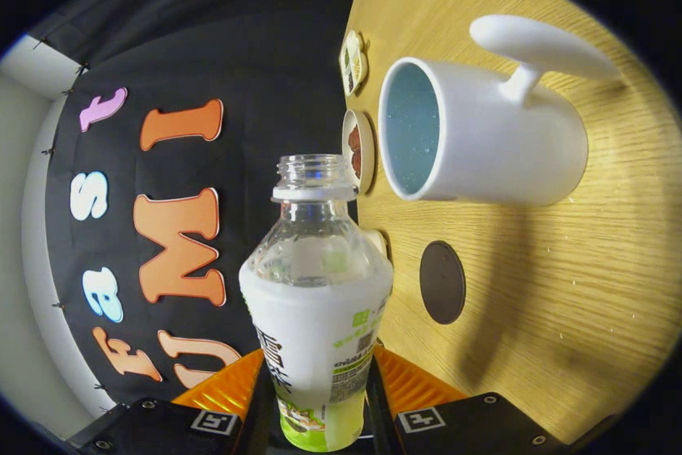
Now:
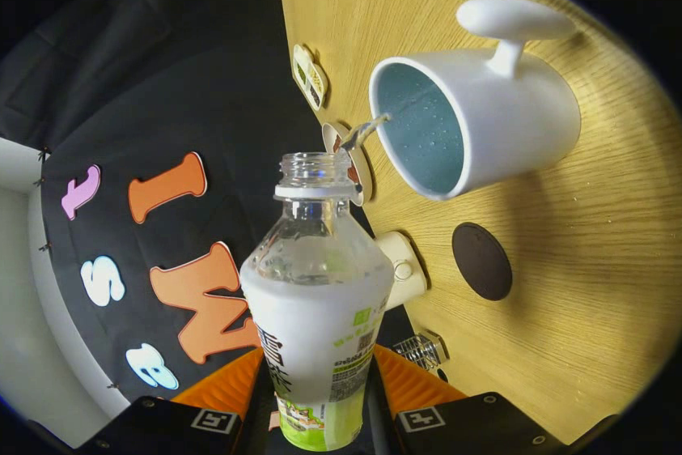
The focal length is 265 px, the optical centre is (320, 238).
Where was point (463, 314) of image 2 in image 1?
[410, 329]
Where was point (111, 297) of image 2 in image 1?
[90, 213]
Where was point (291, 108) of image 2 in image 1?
[325, 87]
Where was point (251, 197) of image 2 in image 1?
[255, 157]
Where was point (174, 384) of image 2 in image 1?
[118, 317]
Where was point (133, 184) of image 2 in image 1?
[152, 113]
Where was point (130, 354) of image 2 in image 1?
[88, 275]
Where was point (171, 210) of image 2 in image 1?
[178, 146]
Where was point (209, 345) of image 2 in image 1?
[166, 285]
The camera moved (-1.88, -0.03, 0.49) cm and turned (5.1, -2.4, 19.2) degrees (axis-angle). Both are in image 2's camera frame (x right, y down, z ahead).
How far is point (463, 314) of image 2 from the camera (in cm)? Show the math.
Match in image 1: (410, 329)
Lens distortion: too large to triangulate
Depth: about 33.6 cm
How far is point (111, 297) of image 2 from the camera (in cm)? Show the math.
Match in image 1: (90, 213)
Lens distortion: too large to triangulate
Depth: about 64.5 cm
